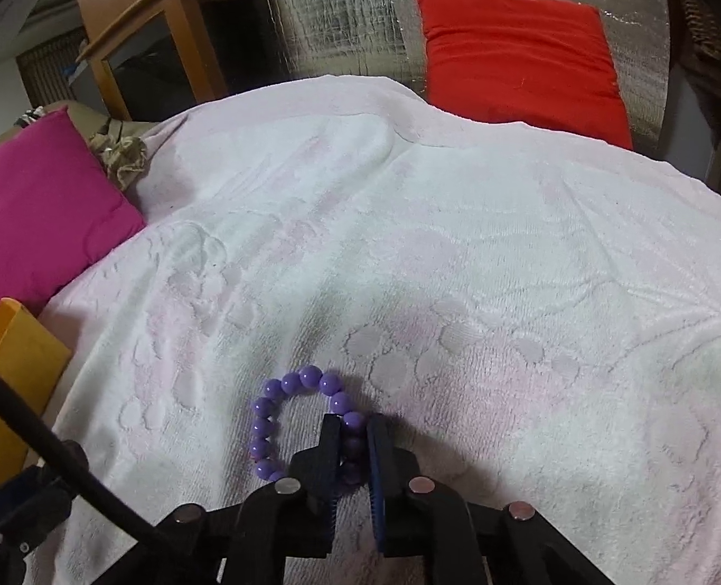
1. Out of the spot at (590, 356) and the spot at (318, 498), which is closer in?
the spot at (318, 498)
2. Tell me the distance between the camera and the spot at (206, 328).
16.8 cm
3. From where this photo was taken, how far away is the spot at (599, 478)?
8.0 cm
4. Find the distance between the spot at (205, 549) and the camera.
5.0 cm
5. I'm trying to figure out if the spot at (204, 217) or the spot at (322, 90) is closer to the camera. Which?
the spot at (204, 217)
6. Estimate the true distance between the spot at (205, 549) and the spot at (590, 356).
15.4 cm
